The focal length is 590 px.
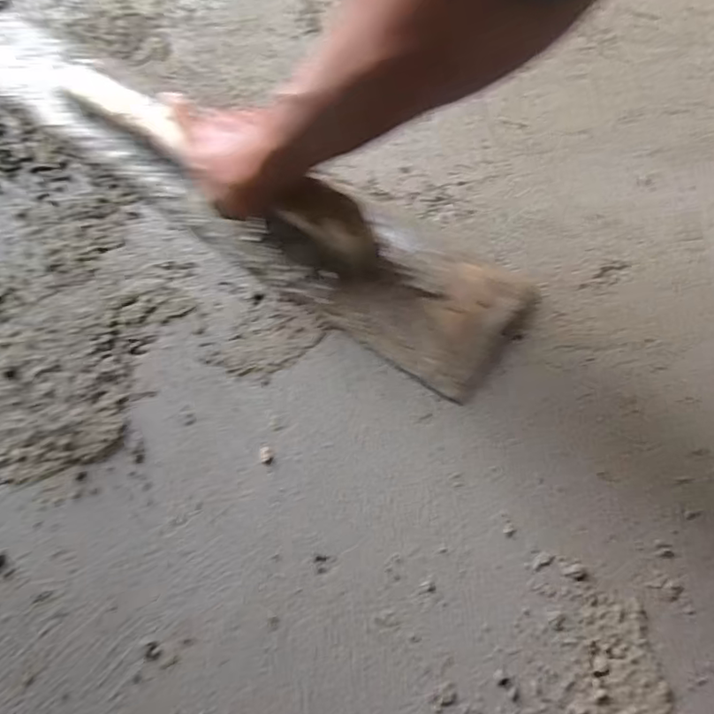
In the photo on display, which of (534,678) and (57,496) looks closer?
(534,678)

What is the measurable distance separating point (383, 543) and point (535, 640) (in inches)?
4.70

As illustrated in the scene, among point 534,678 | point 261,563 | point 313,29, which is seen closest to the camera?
point 534,678

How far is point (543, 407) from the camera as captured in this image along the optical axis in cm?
44.3

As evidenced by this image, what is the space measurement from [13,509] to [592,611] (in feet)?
1.392

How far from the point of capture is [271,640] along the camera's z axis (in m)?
0.415

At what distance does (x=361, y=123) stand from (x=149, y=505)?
1.022ft

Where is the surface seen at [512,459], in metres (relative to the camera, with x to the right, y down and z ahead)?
(0.115, 0.076, 0.434)

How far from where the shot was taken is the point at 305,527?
0.435m

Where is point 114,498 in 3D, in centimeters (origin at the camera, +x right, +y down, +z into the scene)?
(-17.9, 10.5, 45.9)

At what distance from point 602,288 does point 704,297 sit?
80mm

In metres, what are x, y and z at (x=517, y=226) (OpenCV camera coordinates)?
(0.137, -0.111, 0.492)

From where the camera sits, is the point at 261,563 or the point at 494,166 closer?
the point at 261,563

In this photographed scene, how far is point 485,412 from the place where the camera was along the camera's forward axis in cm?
44.7

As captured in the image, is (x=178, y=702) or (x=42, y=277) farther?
(x=42, y=277)

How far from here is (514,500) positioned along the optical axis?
42.4 cm

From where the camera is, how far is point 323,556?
42.9 cm

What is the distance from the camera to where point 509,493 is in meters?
0.426

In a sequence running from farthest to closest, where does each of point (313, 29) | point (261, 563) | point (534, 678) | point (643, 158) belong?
point (313, 29), point (643, 158), point (261, 563), point (534, 678)

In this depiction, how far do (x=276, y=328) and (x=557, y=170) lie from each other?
27.8 centimetres

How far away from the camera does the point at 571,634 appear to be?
1.299ft

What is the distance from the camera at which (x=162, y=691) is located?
414mm

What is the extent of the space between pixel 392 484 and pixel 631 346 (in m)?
0.214
